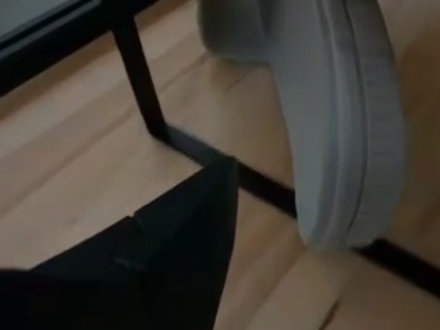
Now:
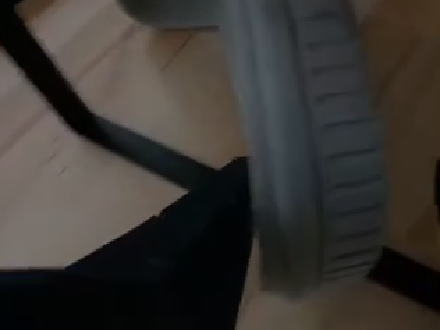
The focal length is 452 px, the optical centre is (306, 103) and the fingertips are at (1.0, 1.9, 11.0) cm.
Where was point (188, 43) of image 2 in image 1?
[246, 75]
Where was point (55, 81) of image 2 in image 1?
[147, 86]
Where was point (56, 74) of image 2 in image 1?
[150, 80]
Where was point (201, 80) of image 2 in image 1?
[254, 104]
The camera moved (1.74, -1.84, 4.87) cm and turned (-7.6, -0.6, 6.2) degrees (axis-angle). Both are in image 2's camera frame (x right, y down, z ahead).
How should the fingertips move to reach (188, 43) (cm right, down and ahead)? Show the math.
Same point in image 1: (246, 75)
Lens distortion: small
Without the rotation = (246, 75) rotated by (7.6, 0.6, -6.2) degrees = (244, 21)
Disparity in x = 244 - 188 = 56 px
Pixels from centre = 244 - 306 = -62 px
Depth = (focal length · move right - pixels from centre · move ahead) / disparity = (452 · 1.74 - (-62) · 4.87) / 56 = (786.48 - (-301.94)) / 56 = 1088.42 / 56 = 19.4 cm
Right of the camera = (x - centre x) · depth / focal length = (188 - 306) · 19.4 / 452 = -5.1 cm
Down from the camera = (y - centre y) · depth / focal length = (43 - 103) · 19.4 / 452 = -2.6 cm
Offset = (right, down, depth) - fingertips = (-5.1, -2.6, 19.4) - (1.0, 1.9, 11.0) = (-6.1, -4.5, 8.4) cm
Would closing now pinch that exact spot? no
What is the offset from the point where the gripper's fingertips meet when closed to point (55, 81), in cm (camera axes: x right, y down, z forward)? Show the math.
Same point in image 1: (147, 86)
Lens distortion: small
Without the rotation = (147, 86) rotated by (7.6, 0.6, -6.2) degrees = (146, 43)
Disparity in x = 146 - 55 = 91 px
Pixels from centre = 146 - 306 = -160 px
Depth = (focal length · move right - pixels from centre · move ahead) / disparity = (452 · 1.74 - (-160) · 4.87) / 91 = (786.48 - (-779.2)) / 91 = 1565.68 / 91 = 17.2 cm
Right of the camera = (x - centre x) · depth / focal length = (55 - 306) · 17.2 / 452 = -9.6 cm
Down from the camera = (y - centre y) · depth / focal length = (81 - 103) · 17.2 / 452 = -0.8 cm
Offset = (right, down, depth) - fingertips = (-9.6, -0.8, 17.2) - (1.0, 1.9, 11.0) = (-10.6, -2.7, 6.2) cm
Would closing now pinch that exact spot? no
